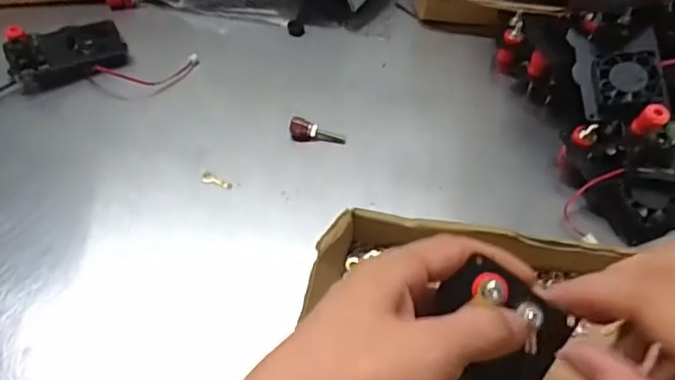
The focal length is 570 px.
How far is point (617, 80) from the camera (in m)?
0.39
